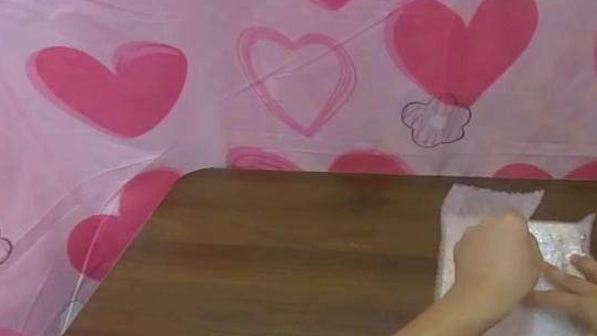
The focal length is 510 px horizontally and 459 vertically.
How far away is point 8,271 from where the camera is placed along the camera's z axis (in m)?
0.59

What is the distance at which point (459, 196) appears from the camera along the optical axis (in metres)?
0.55

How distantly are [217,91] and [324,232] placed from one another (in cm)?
23.7

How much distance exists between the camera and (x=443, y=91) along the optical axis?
0.57 m

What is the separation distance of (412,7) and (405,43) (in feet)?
0.14

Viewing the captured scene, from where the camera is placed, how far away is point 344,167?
704 millimetres

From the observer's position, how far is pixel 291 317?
52.7 cm

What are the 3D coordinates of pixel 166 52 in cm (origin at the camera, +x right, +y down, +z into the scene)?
(-14.5, -14.5, 61.6)

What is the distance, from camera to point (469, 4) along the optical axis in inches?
19.39

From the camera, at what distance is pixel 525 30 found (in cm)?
49.9

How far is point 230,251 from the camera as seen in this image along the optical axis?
0.62 metres

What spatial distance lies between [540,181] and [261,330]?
40.5cm

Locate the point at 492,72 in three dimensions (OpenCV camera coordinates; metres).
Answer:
(0.214, -0.119, 0.539)

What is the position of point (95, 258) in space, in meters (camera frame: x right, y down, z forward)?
(-0.251, 0.127, 0.698)

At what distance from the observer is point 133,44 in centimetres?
60.1

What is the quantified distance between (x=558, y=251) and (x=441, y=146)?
0.20 meters
